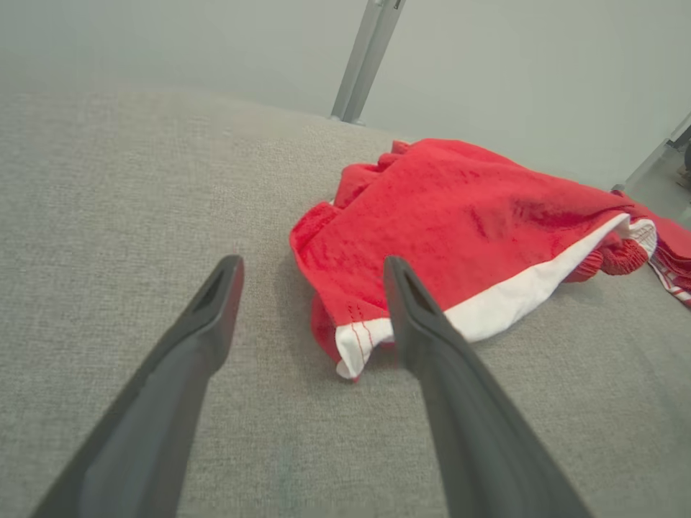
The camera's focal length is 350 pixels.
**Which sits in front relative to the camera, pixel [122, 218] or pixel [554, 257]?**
Pixel [122, 218]

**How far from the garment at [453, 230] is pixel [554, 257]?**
8.1 cm

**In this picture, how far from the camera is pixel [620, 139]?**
99.1 cm

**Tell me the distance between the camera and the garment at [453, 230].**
21.3 cm

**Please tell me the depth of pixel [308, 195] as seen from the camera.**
27.1 cm

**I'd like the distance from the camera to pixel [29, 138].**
20.9 cm

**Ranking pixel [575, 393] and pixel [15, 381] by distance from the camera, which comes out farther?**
Pixel [575, 393]

